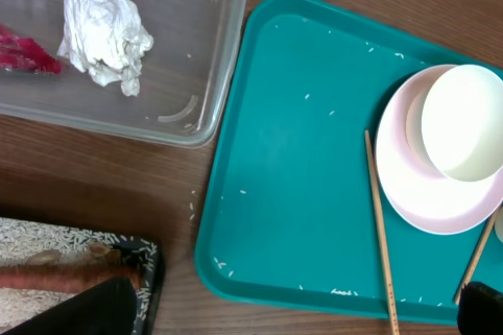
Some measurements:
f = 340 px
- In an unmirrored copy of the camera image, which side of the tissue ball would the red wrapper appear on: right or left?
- left
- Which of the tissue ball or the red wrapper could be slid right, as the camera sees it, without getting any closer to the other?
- the tissue ball
